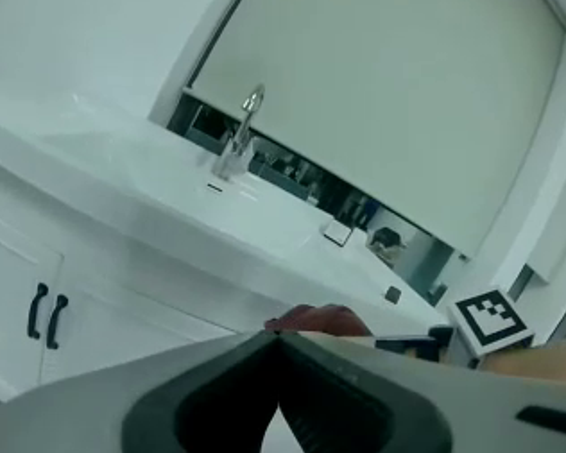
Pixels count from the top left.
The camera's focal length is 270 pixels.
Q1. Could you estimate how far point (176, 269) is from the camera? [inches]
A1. Approximately 12.9 in

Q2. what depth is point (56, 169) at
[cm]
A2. Approximately 23.0 cm

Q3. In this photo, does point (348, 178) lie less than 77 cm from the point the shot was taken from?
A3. No

